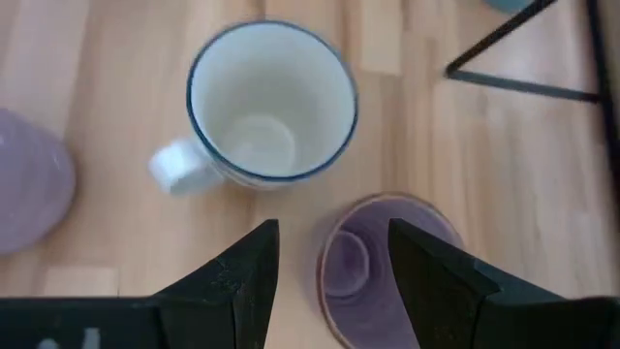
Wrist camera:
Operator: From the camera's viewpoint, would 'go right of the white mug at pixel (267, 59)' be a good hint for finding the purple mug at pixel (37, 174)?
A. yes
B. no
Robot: B
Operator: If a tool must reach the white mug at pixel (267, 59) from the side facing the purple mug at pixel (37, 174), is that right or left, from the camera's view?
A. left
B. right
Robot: A
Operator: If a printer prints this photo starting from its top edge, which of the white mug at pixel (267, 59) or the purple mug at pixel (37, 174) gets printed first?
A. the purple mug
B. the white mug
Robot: B
